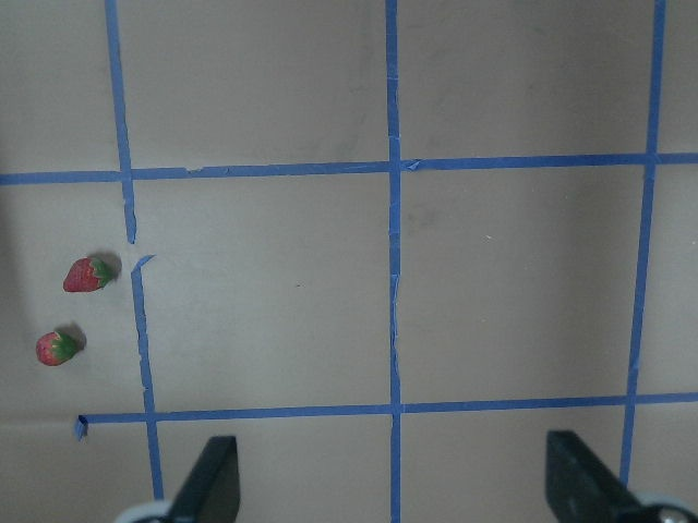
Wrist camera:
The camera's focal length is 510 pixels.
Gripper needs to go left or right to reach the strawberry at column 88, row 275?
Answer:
left
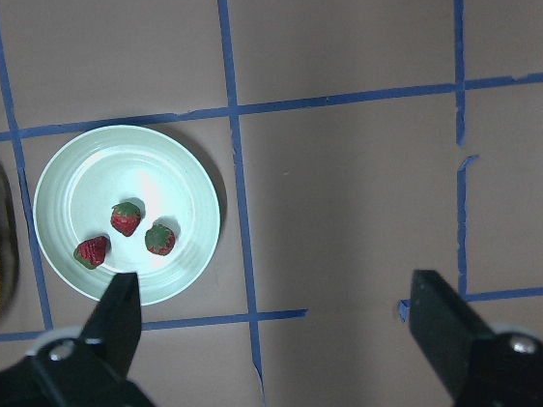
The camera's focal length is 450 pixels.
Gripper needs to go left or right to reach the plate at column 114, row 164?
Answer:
left
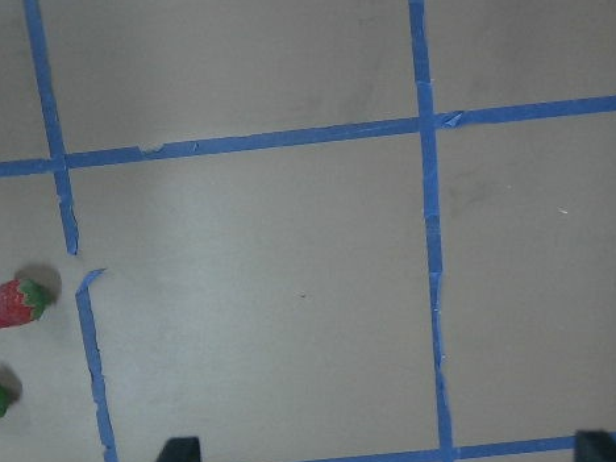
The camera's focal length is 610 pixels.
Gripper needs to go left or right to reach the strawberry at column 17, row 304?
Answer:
left
